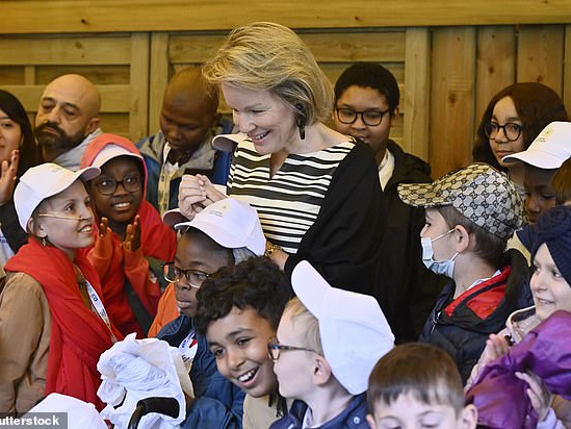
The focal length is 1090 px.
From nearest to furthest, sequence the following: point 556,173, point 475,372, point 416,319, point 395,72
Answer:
1. point 475,372
2. point 556,173
3. point 416,319
4. point 395,72

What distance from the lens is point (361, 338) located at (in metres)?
2.74

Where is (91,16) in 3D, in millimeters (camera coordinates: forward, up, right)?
(5708, 1041, -1021)

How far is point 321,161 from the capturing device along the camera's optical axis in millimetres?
3400

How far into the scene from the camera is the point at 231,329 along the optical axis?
3.12 meters

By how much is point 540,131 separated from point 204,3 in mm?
2079

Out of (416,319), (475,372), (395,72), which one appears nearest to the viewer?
(475,372)

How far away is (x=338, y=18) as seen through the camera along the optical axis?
5186 millimetres

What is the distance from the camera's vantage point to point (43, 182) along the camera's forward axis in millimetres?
4023

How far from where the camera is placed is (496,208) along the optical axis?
3.33 meters

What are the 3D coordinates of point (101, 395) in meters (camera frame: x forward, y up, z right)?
(3.39, -0.56, -0.57)

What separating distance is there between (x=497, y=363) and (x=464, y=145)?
8.39 ft

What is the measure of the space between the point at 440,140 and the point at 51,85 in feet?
6.30

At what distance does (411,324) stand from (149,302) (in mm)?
1080

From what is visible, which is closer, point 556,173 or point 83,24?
point 556,173

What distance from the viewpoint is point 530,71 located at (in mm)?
4870

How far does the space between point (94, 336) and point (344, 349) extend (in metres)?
1.43

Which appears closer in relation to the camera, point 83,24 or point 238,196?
point 238,196

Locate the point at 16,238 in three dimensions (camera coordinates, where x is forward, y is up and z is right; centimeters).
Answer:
(450, -10, -111)

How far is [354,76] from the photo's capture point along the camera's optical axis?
4.54 meters

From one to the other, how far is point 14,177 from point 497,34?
2.25m

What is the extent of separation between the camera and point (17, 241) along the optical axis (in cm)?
450

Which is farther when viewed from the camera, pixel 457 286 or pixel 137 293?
pixel 137 293
